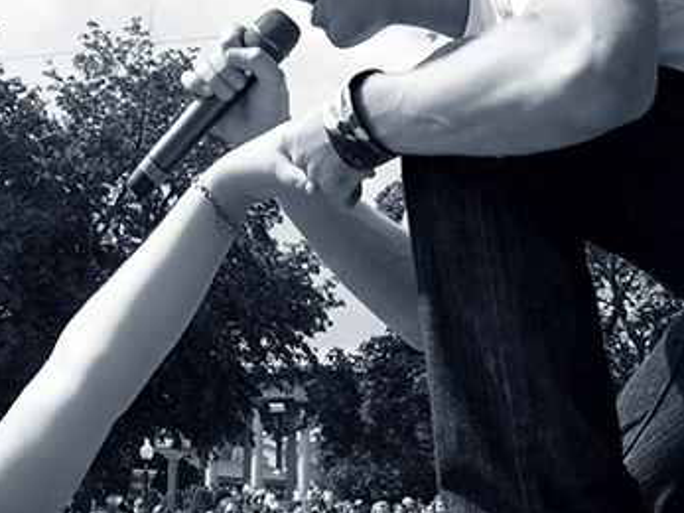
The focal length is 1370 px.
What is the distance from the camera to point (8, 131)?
84.3 ft

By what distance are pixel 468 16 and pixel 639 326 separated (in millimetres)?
25362

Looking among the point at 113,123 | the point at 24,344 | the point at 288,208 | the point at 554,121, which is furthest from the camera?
the point at 113,123

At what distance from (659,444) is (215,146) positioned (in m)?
24.1

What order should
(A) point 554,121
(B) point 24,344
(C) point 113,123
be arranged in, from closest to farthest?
(A) point 554,121, (B) point 24,344, (C) point 113,123

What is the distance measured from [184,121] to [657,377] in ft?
3.07

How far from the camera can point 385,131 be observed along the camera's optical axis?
1.70 m

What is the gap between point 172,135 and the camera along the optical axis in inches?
99.3

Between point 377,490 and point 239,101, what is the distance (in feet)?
135

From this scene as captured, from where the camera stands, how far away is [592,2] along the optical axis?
5.24ft

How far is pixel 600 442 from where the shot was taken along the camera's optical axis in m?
1.72

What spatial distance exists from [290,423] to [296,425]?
0.40 meters

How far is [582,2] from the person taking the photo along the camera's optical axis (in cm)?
160

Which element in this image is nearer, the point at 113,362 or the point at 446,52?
the point at 446,52

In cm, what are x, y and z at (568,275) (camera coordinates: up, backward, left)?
(-2, -174, -28)

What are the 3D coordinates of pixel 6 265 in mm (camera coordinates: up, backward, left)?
(-159, -24407, 5999)

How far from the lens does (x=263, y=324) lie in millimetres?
28346

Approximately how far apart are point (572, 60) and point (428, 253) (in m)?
0.33

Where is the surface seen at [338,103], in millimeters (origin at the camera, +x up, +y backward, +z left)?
(195, -1749, 5)

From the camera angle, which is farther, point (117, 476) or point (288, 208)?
point (117, 476)

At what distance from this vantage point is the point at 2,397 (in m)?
24.0

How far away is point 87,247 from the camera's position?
88.3ft

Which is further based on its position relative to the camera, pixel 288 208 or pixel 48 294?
pixel 48 294
